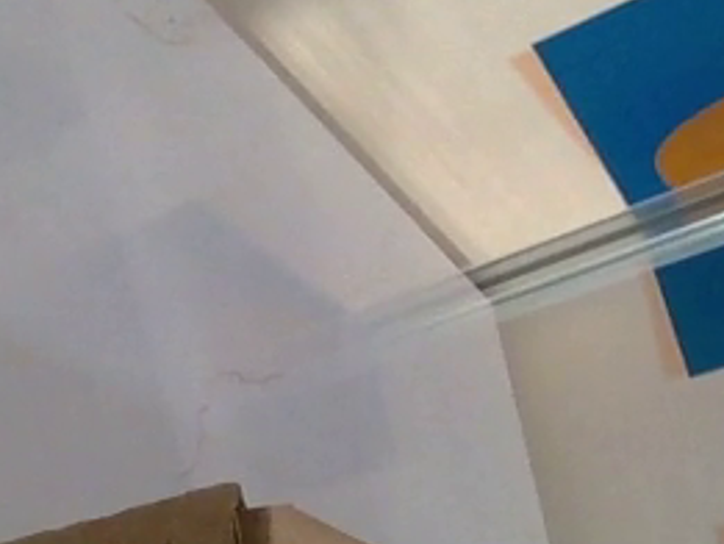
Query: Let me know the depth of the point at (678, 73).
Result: 30.4 inches.
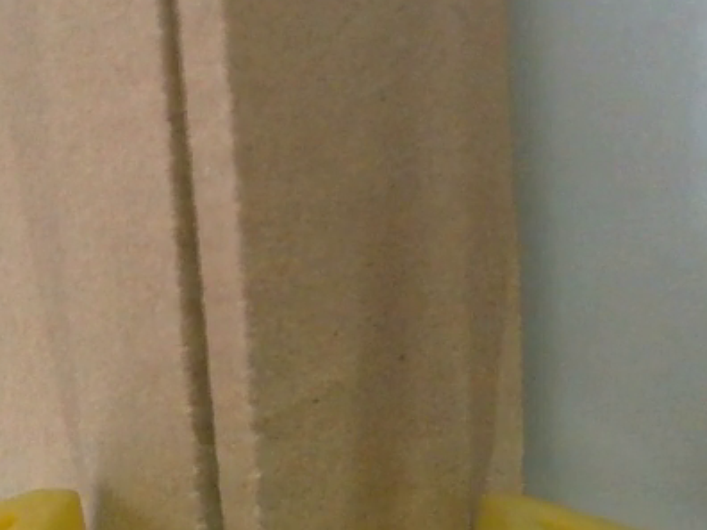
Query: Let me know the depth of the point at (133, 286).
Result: 3.1 inches.
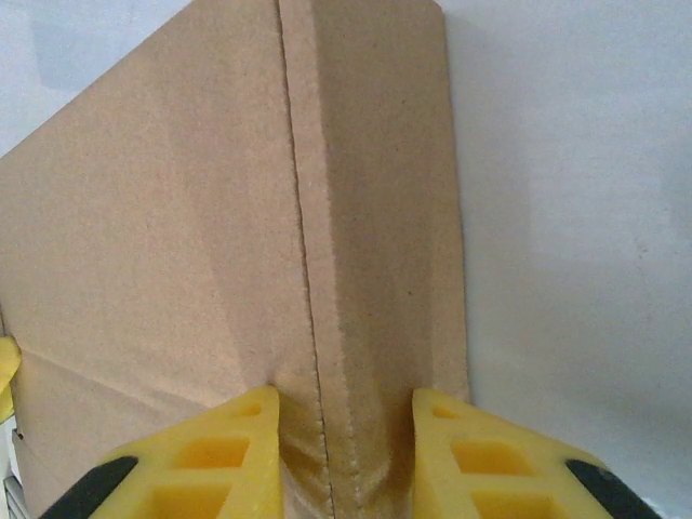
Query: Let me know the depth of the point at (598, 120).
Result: 3.5 inches.
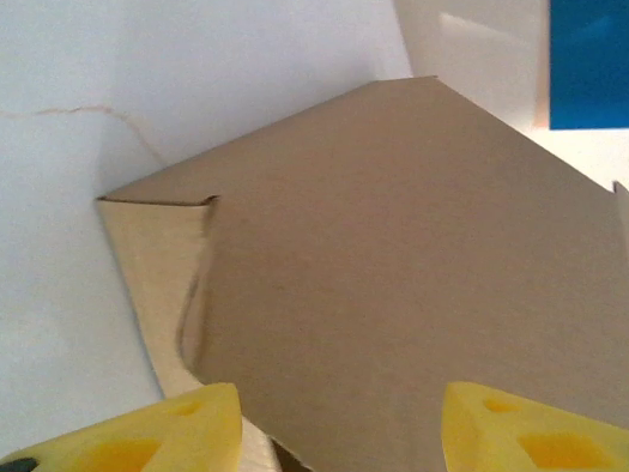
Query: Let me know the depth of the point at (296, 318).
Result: 5.4 inches.
